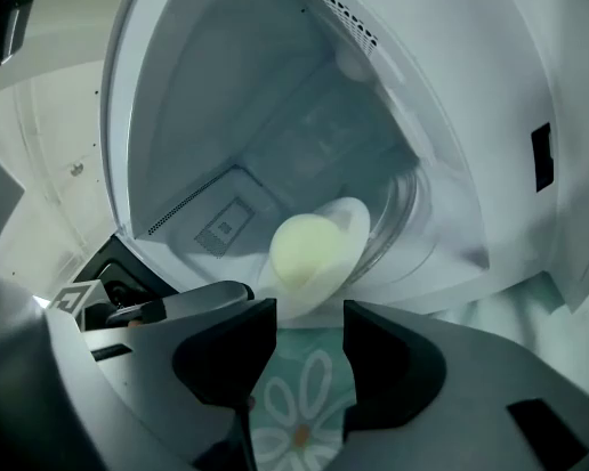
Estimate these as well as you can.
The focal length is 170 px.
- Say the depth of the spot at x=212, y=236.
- 0.289m
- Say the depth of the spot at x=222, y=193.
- 0.319m
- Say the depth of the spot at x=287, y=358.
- 0.184m
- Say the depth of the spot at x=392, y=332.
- 0.057m
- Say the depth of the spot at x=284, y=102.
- 0.237m
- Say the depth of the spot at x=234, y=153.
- 0.303m
